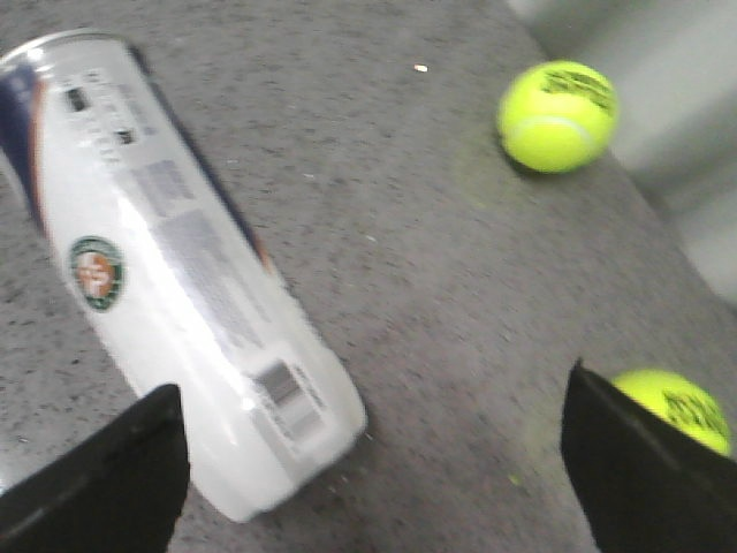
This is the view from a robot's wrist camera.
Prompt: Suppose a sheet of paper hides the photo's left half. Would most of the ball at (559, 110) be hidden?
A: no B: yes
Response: A: no

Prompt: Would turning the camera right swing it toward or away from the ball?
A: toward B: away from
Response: A: toward

